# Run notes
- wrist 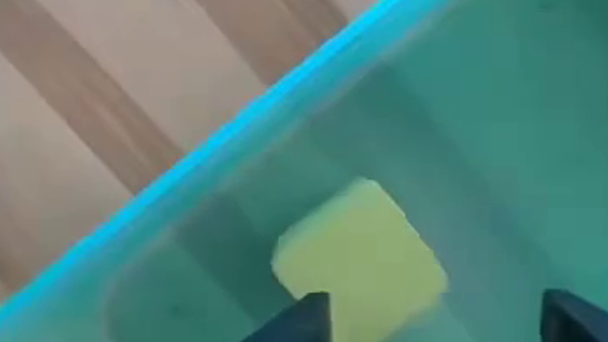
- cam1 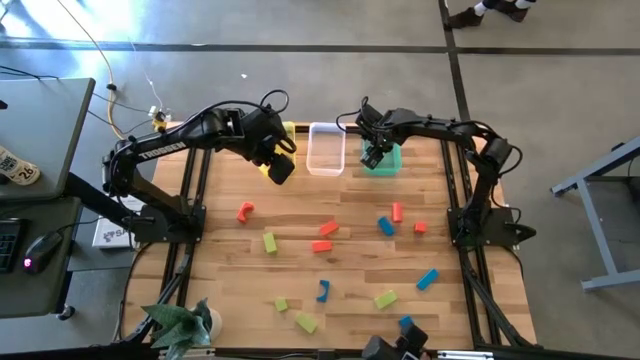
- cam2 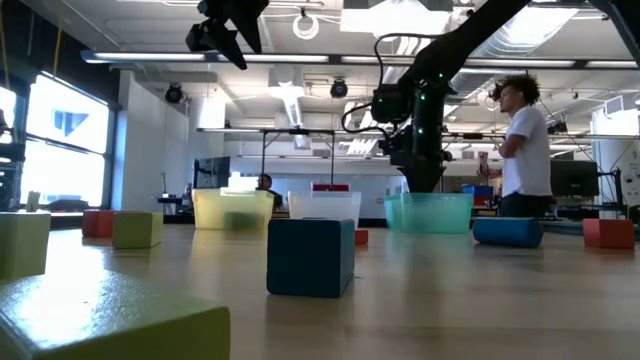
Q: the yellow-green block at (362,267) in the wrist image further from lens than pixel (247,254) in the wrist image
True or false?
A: False
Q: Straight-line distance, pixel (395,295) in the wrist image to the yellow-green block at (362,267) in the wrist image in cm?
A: About 1.0 centimetres
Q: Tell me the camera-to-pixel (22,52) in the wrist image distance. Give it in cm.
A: About 15.4 centimetres
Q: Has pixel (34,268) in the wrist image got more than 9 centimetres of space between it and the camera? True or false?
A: True
